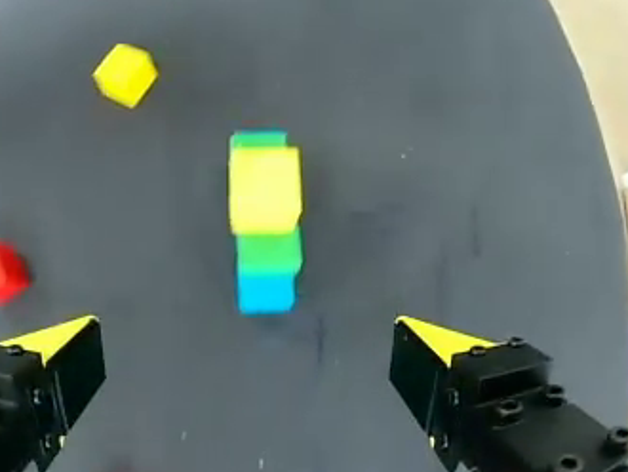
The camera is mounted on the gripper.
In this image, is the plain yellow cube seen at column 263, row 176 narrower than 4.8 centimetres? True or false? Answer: true
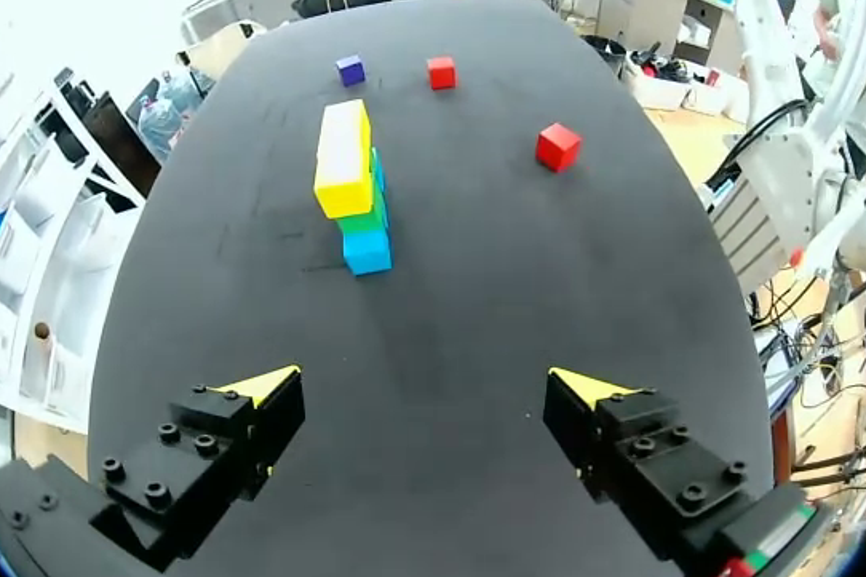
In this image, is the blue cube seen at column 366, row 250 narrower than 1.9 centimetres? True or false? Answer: false
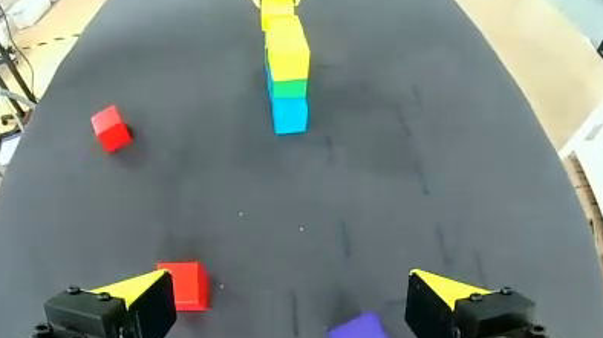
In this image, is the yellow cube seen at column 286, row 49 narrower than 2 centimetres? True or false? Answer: false
